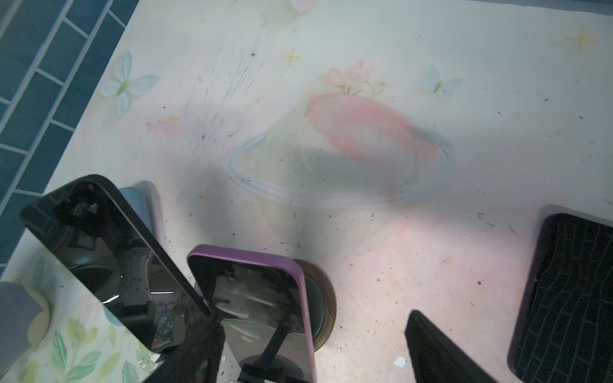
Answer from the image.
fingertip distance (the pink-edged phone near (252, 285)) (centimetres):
4.5
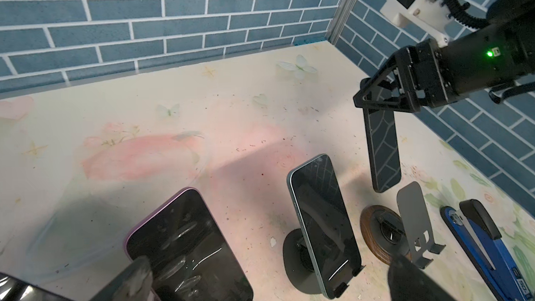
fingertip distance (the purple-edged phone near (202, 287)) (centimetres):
17.5
